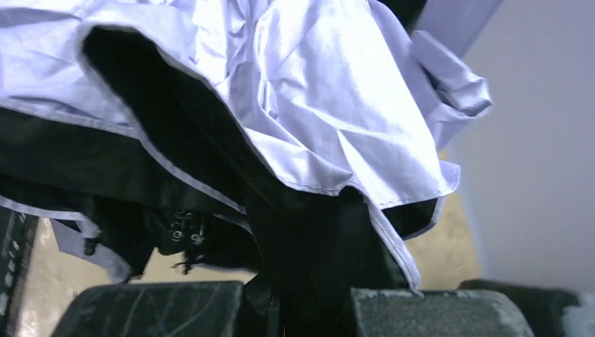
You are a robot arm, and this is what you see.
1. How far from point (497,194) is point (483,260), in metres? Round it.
0.14 m.
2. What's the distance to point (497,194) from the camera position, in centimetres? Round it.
60 cm.
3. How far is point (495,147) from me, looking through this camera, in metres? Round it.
0.61 m.
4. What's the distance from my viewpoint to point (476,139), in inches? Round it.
25 in.
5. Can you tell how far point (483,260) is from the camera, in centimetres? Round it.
61 cm.
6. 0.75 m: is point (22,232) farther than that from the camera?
No.
